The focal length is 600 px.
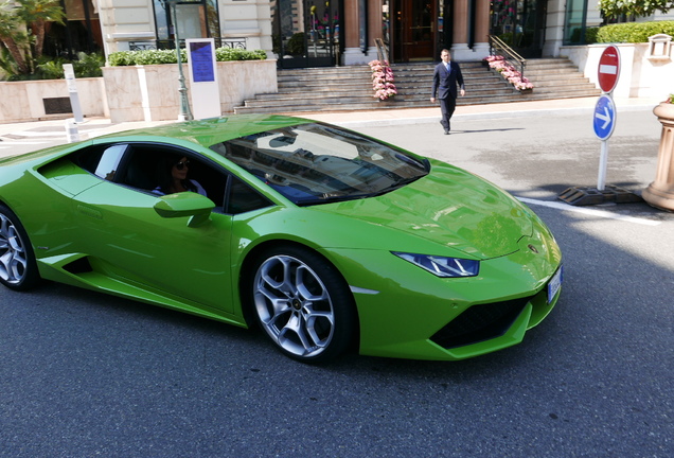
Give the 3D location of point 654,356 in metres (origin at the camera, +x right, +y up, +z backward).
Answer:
(1.79, -0.72, -3.39)

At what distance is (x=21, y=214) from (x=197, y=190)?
57.8 inches

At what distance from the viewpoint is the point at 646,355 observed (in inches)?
134

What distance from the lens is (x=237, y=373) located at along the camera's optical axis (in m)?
3.44

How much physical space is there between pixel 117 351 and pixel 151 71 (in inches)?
630

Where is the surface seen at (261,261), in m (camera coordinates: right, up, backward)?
(-0.44, -0.19, -3.46)

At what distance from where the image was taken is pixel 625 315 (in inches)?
155

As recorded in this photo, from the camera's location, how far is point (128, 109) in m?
18.6

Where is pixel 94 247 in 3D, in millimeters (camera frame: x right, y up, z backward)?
(-1679, -129, -4172)

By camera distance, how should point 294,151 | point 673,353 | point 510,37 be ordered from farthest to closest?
point 510,37
point 294,151
point 673,353

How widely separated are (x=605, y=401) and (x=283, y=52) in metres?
21.0

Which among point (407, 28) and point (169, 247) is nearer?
point (169, 247)

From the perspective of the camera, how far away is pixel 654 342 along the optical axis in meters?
3.55

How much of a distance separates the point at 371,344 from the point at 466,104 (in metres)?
16.6

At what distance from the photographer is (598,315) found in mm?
3938

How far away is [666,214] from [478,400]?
172 inches

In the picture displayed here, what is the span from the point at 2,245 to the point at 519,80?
59.0 ft

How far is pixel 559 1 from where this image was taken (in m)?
24.2

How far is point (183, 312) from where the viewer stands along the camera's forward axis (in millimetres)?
3861

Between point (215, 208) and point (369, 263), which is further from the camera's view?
point (215, 208)

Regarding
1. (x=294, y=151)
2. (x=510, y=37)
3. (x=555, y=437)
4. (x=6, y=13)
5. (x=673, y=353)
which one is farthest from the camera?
(x=510, y=37)

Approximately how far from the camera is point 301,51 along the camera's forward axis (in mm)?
22422
